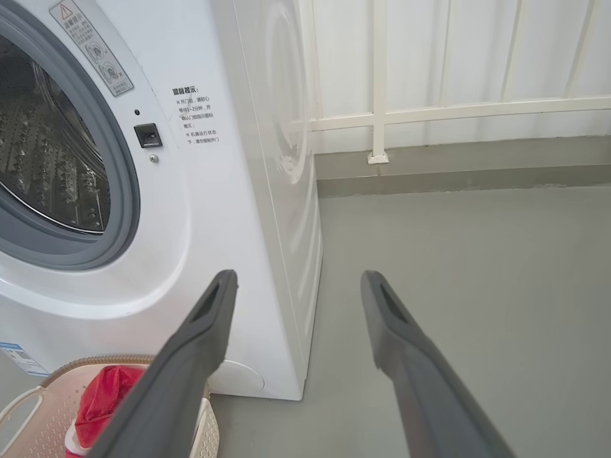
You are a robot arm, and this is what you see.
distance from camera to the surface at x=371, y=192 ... 113.4 cm
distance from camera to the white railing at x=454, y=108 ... 109.9 cm
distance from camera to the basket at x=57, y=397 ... 45.2 cm
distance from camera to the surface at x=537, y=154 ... 109.5 cm
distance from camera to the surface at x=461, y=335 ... 60.1 cm
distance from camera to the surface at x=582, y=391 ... 48.2 cm
